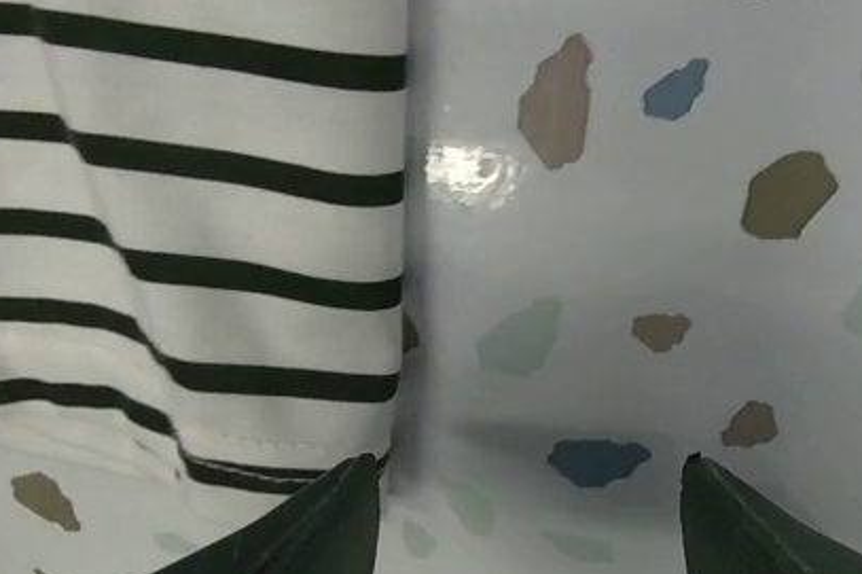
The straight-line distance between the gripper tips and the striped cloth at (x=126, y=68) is 97 mm.
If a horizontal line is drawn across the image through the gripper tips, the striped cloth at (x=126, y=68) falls above it.
